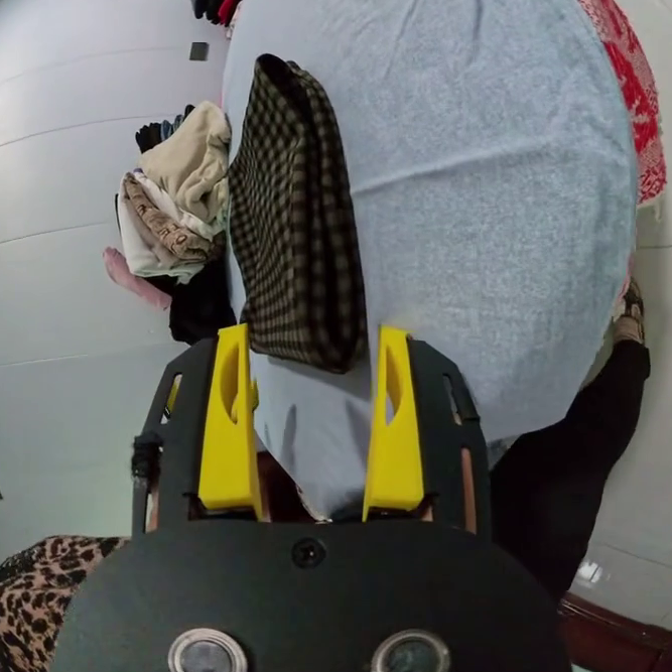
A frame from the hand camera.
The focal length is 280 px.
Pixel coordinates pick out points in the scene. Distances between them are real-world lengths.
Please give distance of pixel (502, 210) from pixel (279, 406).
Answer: 426 mm.
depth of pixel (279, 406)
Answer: 454 mm.
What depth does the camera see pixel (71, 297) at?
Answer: 880 mm.
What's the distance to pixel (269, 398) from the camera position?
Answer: 506 mm.
